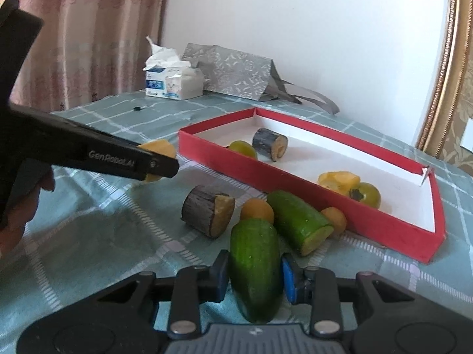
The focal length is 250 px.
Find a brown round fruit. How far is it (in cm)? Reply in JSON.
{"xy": [256, 208], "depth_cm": 18.8}
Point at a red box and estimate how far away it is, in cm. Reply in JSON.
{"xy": [407, 224], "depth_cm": 18.4}
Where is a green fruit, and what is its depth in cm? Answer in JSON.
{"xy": [305, 227], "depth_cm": 17.2}
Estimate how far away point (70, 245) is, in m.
0.153
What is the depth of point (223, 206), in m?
0.180
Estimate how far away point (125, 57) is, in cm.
91.2
